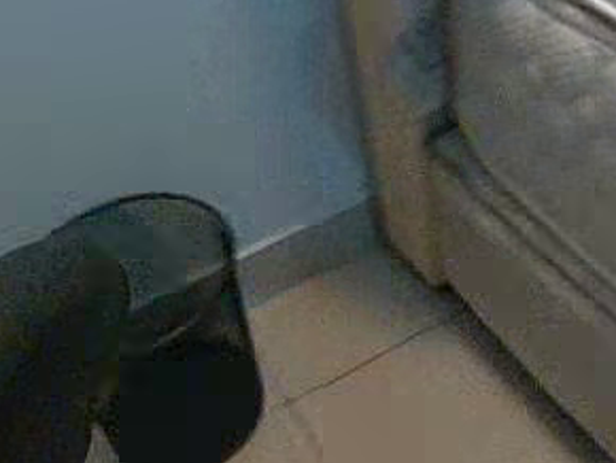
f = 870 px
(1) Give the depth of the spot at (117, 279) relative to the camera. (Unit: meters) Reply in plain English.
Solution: The estimated depth of the spot at (117, 279) from the camera is 0.096 meters.
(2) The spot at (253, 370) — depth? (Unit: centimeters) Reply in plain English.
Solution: The camera is separated from the spot at (253, 370) by 100.7 centimeters.
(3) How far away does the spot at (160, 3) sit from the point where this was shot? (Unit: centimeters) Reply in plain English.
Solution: Along the camera's viewing axis, the spot at (160, 3) is 91.1 centimeters out.
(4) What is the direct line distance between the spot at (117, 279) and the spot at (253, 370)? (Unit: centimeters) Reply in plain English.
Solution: As the crow flies, the spot at (117, 279) to the spot at (253, 370) is 92.5 centimeters.
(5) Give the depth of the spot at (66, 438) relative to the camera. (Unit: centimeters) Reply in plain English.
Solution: From the lens, the spot at (66, 438) is about 8.2 centimeters away.
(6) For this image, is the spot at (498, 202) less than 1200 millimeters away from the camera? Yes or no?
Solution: Yes
